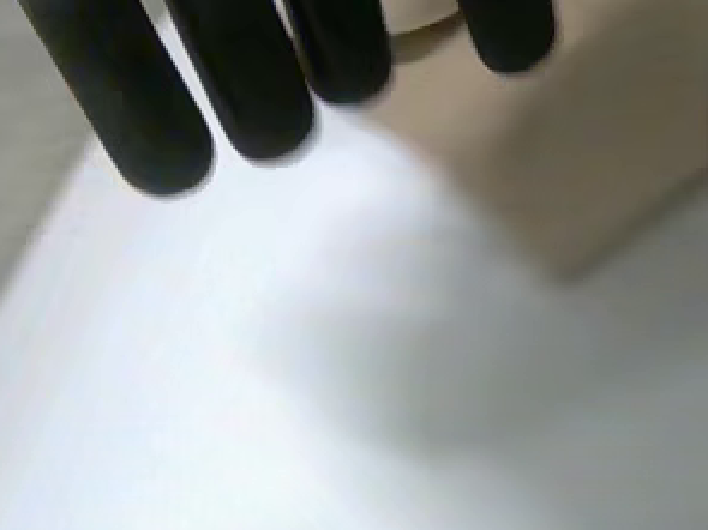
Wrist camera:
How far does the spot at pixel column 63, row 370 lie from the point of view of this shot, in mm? 378 mm
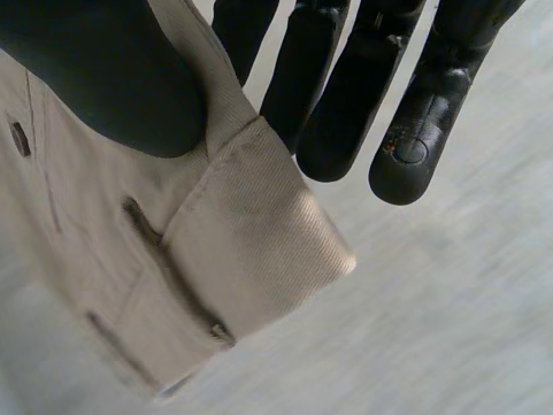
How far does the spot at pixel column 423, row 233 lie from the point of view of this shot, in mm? 586 mm
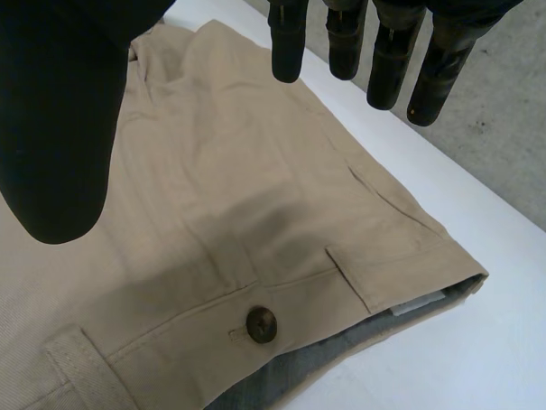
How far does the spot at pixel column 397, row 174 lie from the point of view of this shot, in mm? 472 mm
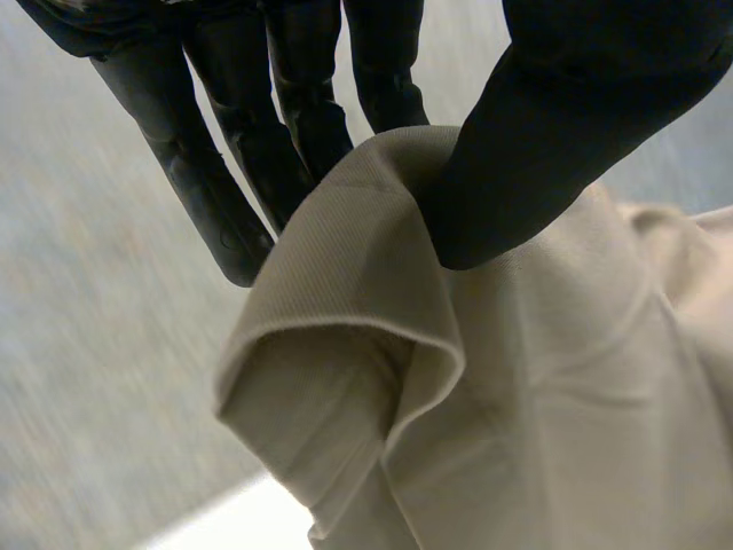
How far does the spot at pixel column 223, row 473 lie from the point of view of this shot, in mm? 676 mm
